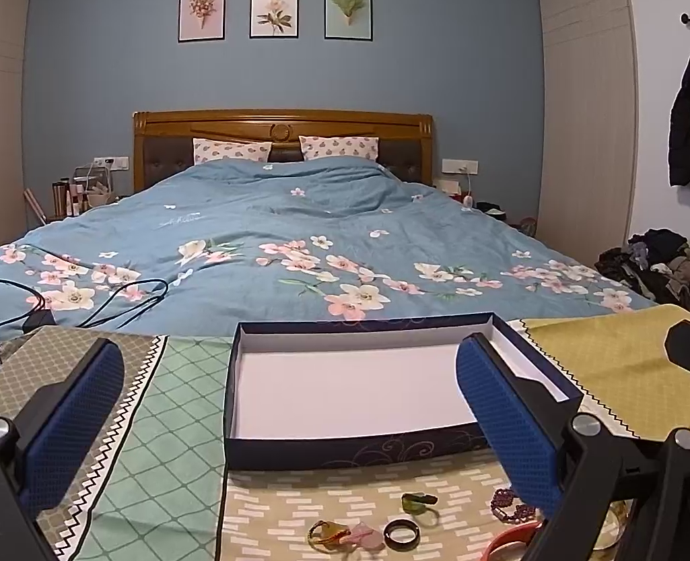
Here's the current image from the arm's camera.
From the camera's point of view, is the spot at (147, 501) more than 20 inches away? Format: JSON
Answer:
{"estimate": false}
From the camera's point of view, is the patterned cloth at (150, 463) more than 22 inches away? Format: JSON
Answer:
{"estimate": false}
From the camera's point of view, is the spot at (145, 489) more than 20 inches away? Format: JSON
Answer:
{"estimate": false}
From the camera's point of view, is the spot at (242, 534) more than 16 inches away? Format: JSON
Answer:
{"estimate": false}
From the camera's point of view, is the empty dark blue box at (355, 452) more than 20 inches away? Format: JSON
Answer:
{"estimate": false}
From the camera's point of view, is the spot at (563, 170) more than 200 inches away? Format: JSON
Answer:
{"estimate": false}
